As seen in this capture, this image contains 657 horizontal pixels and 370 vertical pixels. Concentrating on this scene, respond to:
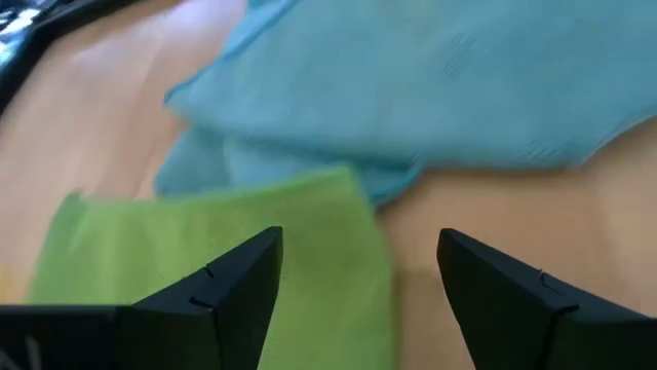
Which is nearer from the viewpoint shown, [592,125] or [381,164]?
[592,125]

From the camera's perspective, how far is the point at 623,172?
4.26 inches

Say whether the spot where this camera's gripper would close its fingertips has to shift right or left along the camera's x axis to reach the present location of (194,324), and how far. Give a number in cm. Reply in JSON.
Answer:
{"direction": "left", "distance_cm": 3.1}

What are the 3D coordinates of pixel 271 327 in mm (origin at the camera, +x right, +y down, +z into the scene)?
(-23, 53, 127)

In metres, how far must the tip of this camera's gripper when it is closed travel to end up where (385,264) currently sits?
0.019

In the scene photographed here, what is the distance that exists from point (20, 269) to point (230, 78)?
0.666 ft

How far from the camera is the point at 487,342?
3.07 inches

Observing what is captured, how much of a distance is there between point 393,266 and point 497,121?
0.064m

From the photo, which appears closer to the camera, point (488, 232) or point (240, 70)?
point (488, 232)

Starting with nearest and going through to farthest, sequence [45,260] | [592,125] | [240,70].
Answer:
[592,125], [240,70], [45,260]

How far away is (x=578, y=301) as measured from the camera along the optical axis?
6.1 centimetres

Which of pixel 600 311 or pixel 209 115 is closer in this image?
pixel 600 311

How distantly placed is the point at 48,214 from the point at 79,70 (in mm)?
198

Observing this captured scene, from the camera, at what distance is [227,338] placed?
0.204ft

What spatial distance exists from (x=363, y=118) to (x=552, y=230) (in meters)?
0.078

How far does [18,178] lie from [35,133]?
58 mm

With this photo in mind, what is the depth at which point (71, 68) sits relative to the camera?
36.9 centimetres

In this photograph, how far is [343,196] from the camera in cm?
13.4

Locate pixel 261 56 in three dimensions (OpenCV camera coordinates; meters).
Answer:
(-0.035, -0.065, 0.164)

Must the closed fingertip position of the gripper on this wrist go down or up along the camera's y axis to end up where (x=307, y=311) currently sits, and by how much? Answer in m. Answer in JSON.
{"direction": "down", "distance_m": 0.028}

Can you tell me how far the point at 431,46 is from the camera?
0.441 ft

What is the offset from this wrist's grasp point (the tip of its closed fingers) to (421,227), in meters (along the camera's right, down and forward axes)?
(0.024, -0.004, 0.018)

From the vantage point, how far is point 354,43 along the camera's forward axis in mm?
146

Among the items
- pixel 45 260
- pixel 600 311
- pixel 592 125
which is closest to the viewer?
pixel 600 311

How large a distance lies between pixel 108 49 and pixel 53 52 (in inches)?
5.34

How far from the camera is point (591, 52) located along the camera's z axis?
0.109m

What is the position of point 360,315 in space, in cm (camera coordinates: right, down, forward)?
(1.1, 4.5, 11.9)
